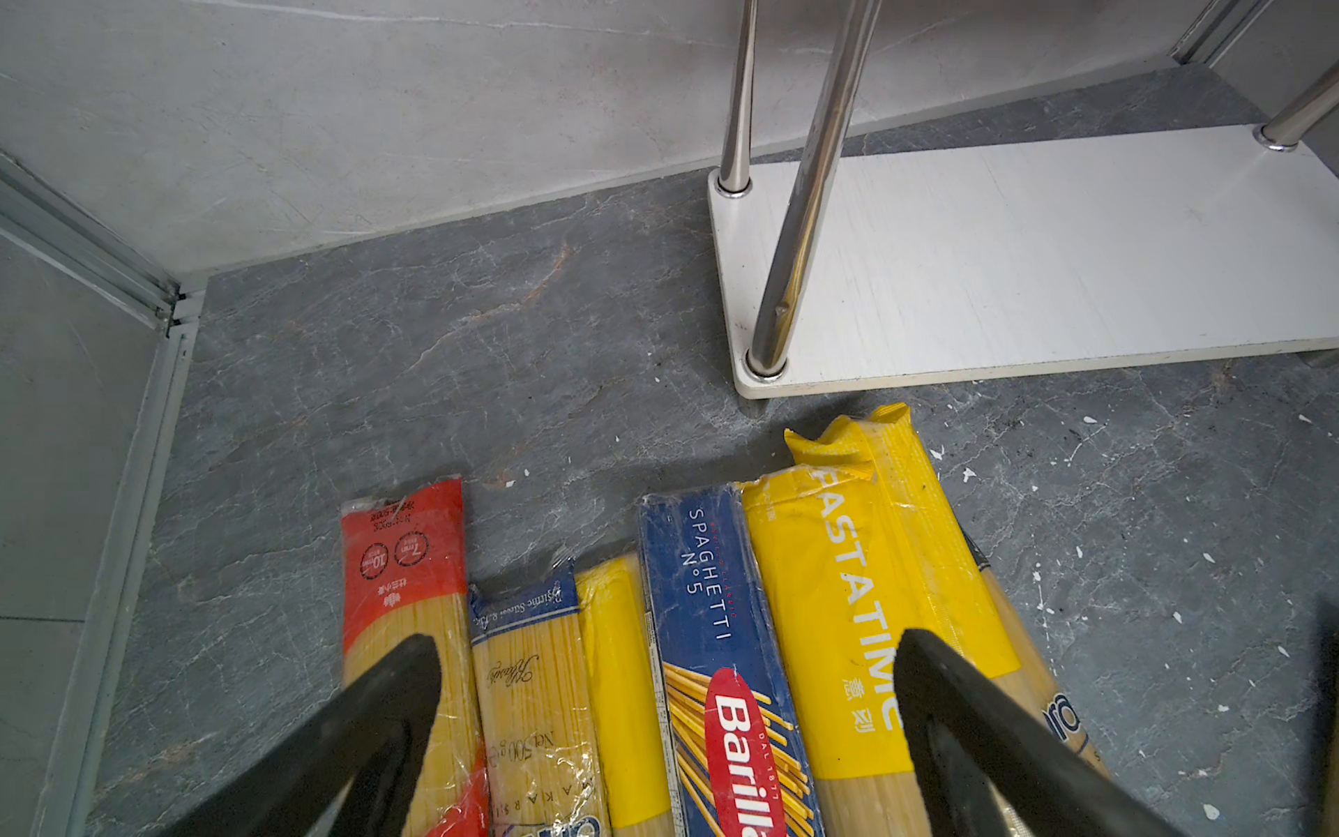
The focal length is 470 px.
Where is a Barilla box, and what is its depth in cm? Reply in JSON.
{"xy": [736, 757], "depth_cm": 22.7}
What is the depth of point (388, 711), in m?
0.080
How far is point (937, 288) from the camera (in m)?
0.340
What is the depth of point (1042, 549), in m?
0.325
